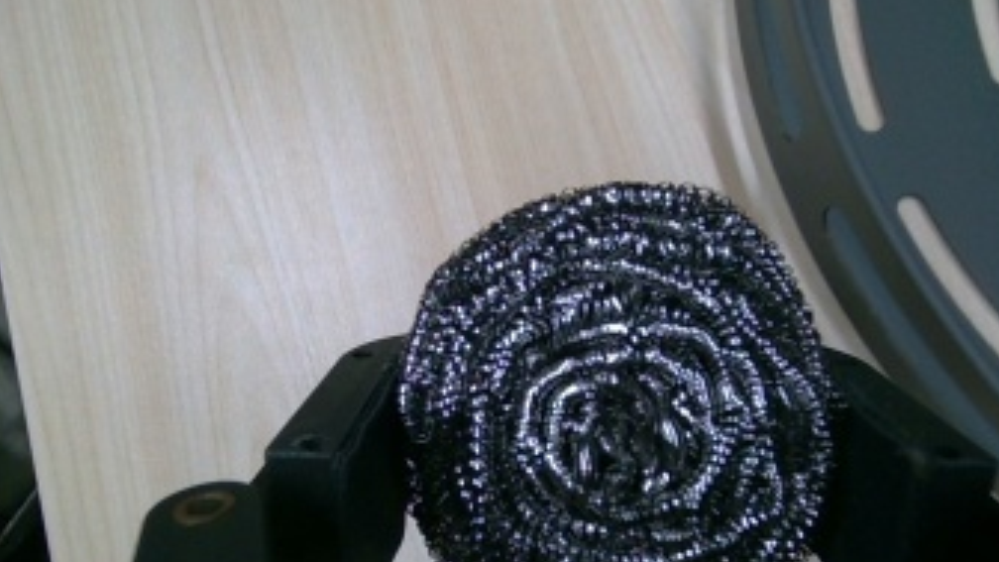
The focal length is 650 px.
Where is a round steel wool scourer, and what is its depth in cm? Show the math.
Location: (616, 396)
Opposite edges: (405, 416), (828, 416)
Apparent size = 828 - 405 = 423 px
Real size ≈ 4.5 cm
Distance from the camera = focal length × real size / apparent size = 650 × 4.5 / 423 = 6.9 cm
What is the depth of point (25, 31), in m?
0.208
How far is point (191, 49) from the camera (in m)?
0.203
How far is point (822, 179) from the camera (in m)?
0.164
